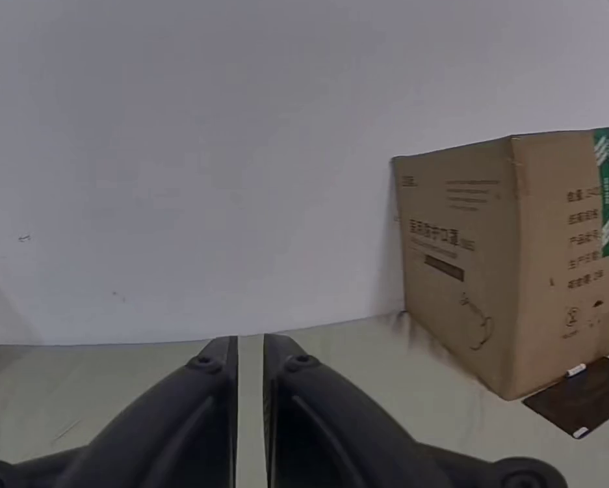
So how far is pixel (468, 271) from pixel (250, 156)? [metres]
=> 0.697
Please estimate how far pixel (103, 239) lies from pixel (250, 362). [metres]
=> 0.605
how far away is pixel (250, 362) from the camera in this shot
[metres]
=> 0.970
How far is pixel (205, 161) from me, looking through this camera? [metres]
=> 1.075
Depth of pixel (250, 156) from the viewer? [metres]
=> 1.091
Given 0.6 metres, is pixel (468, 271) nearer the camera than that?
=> No
